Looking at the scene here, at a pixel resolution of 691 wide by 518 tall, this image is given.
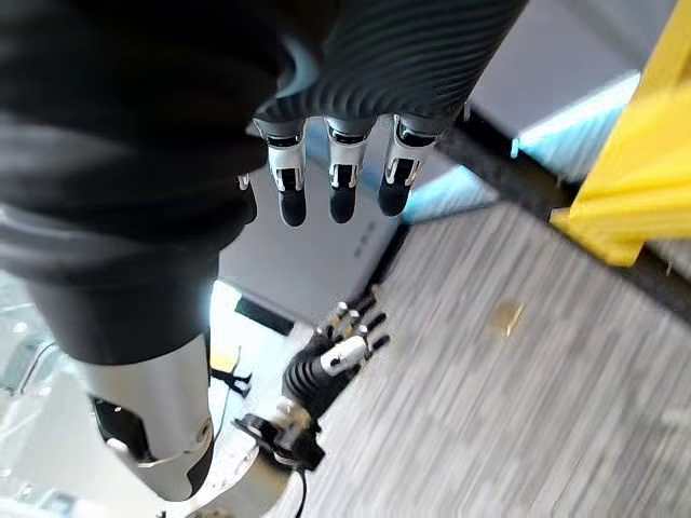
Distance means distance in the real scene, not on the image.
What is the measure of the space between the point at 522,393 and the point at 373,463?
2.060ft

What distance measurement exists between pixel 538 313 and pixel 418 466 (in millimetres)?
599

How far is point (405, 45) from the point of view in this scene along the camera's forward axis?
0.070 m

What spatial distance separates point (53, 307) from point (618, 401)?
38.12 inches

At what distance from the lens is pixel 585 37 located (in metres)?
0.983

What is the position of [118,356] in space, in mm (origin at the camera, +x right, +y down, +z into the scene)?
(-44, 17, 71)

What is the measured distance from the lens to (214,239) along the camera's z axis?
0.064 meters

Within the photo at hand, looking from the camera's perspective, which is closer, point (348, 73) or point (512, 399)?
point (348, 73)

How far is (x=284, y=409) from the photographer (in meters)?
0.373

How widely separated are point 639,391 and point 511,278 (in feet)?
1.553

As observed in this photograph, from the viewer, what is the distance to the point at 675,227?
0.258 meters

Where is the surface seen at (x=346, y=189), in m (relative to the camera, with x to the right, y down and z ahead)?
(0.010, -0.050, 0.194)

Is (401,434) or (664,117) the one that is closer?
(664,117)

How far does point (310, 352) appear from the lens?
1.254ft

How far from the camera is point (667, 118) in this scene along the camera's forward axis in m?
0.278

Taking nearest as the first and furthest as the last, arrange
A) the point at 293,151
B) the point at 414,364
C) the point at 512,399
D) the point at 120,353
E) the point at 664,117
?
the point at 120,353 < the point at 293,151 < the point at 664,117 < the point at 512,399 < the point at 414,364

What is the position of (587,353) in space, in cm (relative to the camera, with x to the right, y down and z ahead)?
(62.2, 18.5, 81.6)

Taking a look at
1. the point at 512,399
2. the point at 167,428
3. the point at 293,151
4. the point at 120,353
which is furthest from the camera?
the point at 512,399

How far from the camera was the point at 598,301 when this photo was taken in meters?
0.849

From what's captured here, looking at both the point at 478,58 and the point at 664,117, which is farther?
the point at 664,117

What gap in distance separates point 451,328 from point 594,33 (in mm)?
982

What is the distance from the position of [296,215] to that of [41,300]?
148 mm

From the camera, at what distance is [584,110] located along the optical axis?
116.6cm
